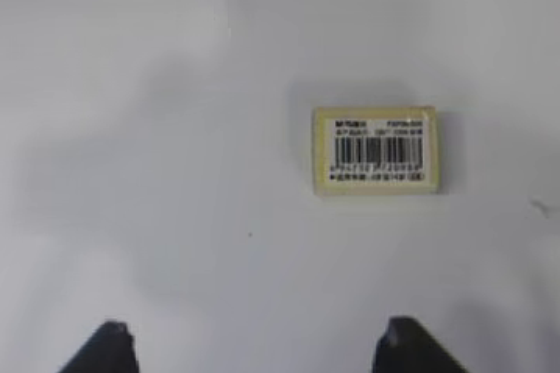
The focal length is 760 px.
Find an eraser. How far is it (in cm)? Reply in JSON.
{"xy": [370, 149], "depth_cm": 20.0}
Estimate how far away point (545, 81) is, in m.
0.212
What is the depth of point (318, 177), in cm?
20.1
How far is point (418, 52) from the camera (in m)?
0.214
